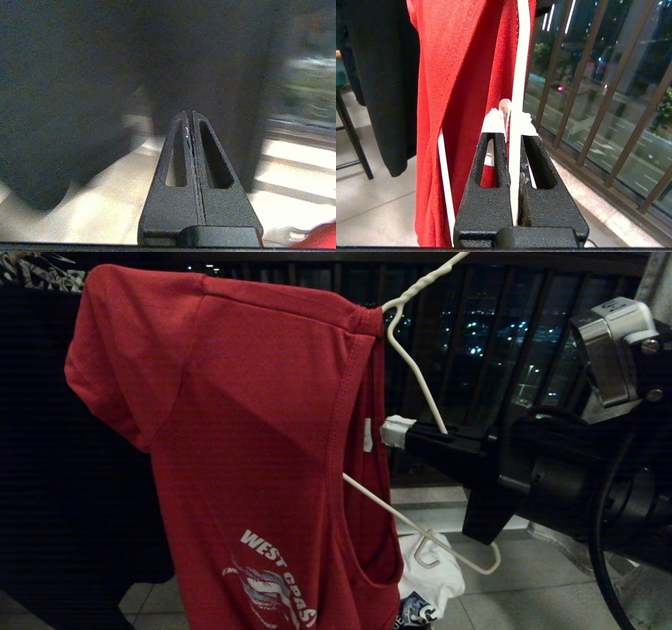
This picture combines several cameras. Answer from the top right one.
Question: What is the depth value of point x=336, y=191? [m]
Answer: Its depth is about 1.089 m.

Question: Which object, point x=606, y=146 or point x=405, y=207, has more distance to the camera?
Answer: I think point x=405, y=207.

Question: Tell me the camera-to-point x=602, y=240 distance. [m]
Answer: Depth: 0.834 m.

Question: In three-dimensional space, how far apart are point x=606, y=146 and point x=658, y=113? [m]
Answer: Looks like 0.215 m.

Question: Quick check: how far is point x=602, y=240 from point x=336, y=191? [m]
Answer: Around 1.236 m, point to point.

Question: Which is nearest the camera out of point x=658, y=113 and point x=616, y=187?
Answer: Point x=658, y=113, it seems.

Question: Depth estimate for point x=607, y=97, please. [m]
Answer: 0.824 m.

